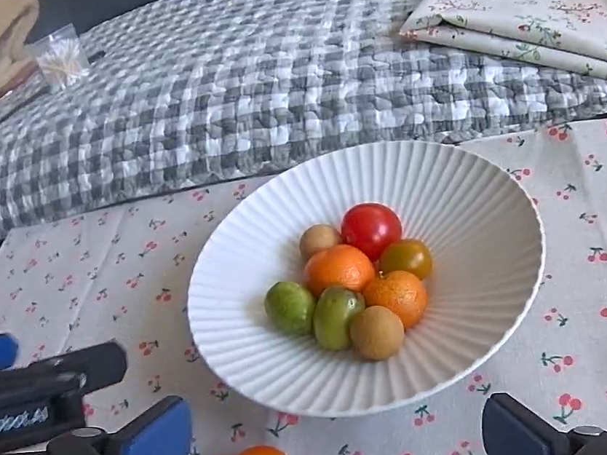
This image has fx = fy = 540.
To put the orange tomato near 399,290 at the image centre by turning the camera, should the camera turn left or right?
right
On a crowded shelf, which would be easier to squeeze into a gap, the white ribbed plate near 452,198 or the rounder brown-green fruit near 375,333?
the rounder brown-green fruit
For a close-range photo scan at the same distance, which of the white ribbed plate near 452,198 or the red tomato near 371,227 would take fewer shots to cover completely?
the red tomato
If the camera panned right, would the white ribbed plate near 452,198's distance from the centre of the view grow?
no
